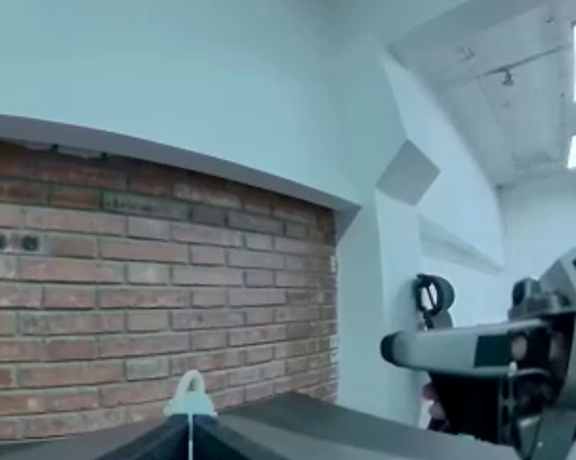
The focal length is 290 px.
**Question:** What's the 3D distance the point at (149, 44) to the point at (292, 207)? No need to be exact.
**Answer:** That's roughly 68 cm.

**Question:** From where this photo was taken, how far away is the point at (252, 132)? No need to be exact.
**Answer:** Roughly 80 cm from the viewpoint.

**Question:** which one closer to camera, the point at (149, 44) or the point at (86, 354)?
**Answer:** The point at (86, 354), it seems.

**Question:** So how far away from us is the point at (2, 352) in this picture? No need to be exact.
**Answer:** Roughly 35 cm from the viewpoint.

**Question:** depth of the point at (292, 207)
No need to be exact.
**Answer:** It's roughly 106 cm from the lens.

